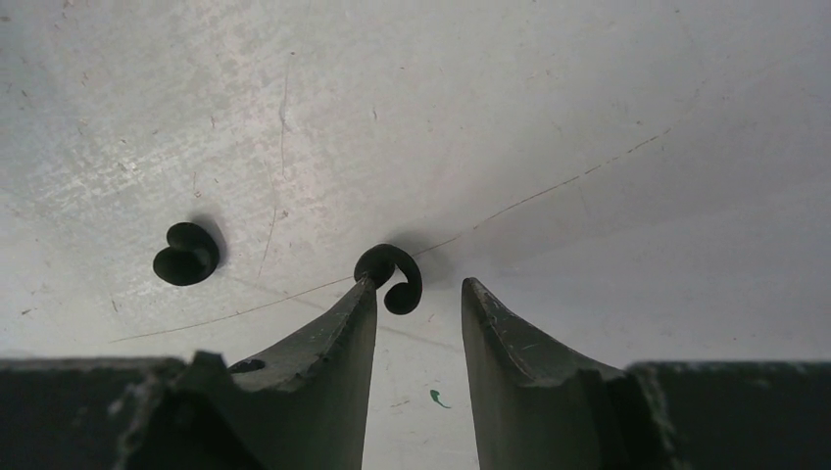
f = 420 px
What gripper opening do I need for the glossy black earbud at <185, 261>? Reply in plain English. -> The glossy black earbud at <185, 261> is approximately 20 millimeters in width.
